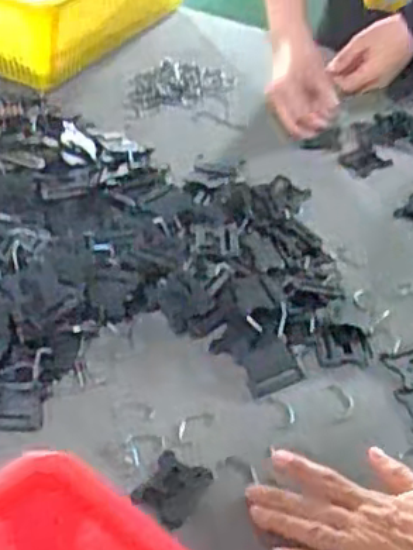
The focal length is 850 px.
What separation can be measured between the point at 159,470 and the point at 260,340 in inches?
6.16

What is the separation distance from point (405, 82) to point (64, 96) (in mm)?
454

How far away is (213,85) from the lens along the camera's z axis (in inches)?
43.98

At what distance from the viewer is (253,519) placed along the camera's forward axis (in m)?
0.59

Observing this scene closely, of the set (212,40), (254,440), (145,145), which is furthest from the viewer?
(212,40)

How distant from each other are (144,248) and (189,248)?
42 mm

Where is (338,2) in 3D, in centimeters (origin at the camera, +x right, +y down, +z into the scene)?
(20.1, -41.4, 127.5)

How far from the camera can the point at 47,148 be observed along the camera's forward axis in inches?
35.80

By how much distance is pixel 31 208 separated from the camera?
0.82 metres

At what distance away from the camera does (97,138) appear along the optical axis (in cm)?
94.4

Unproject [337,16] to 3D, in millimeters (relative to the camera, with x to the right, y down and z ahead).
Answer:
(202, -398, 1293)

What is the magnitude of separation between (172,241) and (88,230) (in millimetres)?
80

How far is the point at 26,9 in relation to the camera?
98.8cm

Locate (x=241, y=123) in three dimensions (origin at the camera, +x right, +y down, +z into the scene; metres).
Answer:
(0.043, -0.186, 1.037)

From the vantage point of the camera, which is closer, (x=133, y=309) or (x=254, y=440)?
(x=254, y=440)

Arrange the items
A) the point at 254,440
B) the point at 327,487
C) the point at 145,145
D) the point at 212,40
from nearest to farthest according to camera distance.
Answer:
1. the point at 327,487
2. the point at 254,440
3. the point at 145,145
4. the point at 212,40

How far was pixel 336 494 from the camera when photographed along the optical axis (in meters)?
0.59

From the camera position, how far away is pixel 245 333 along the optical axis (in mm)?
732

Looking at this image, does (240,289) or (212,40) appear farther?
(212,40)

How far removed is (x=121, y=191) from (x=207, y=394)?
267 millimetres

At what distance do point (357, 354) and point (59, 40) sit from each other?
548 mm

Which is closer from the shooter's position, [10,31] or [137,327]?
[137,327]

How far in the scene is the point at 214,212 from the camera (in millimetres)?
850
